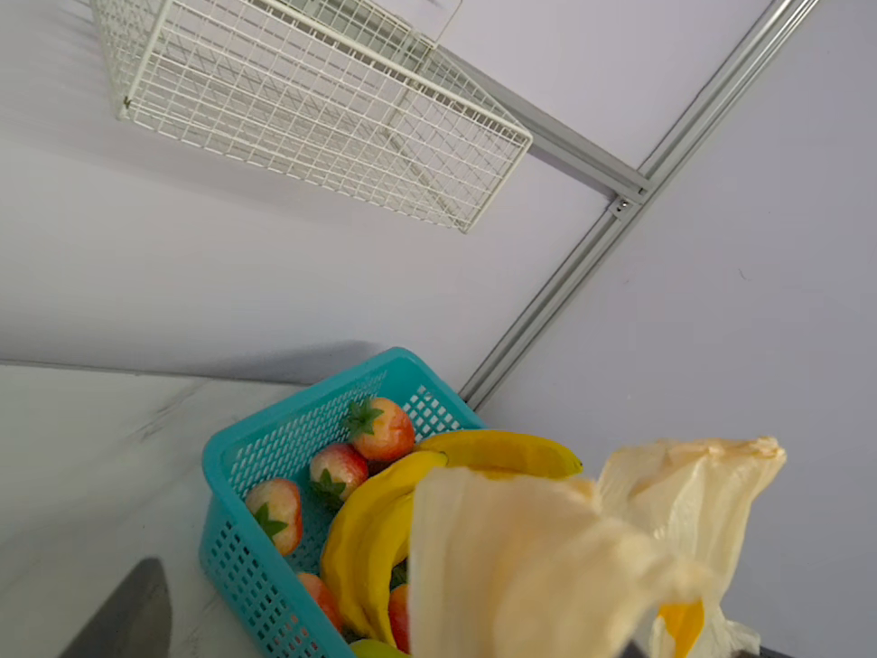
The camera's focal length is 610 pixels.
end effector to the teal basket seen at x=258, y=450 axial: 0.324 metres
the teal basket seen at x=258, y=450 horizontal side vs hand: left
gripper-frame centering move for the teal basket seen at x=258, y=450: left: 0.080 metres, down: 0.281 metres
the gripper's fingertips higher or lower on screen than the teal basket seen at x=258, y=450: lower
